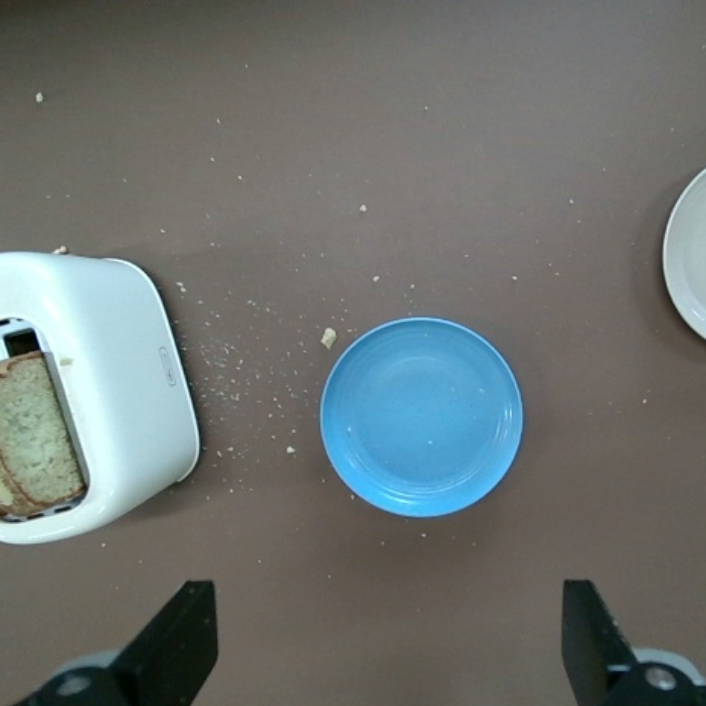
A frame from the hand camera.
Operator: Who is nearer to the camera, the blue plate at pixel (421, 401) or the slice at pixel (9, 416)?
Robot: the slice
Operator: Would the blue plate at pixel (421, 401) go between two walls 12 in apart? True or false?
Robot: true
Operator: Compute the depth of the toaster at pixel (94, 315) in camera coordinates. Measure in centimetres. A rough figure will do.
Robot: It's 46 cm away.
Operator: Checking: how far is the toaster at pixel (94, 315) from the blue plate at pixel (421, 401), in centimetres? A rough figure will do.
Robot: Around 30 cm.
